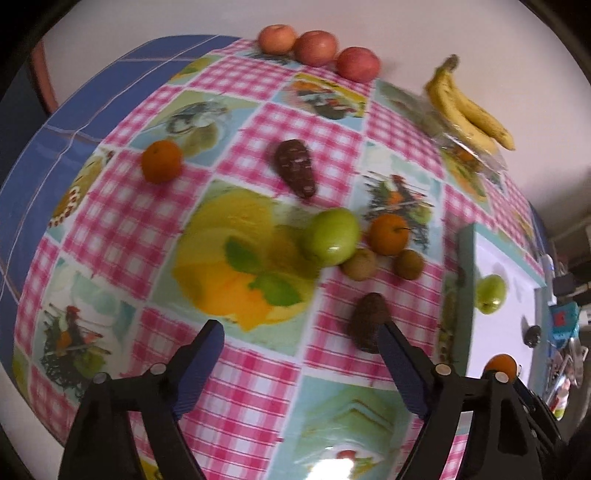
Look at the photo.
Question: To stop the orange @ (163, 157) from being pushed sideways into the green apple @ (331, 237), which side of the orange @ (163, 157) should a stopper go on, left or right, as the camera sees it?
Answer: Right.

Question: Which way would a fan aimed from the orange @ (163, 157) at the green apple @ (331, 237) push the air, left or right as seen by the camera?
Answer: Right.

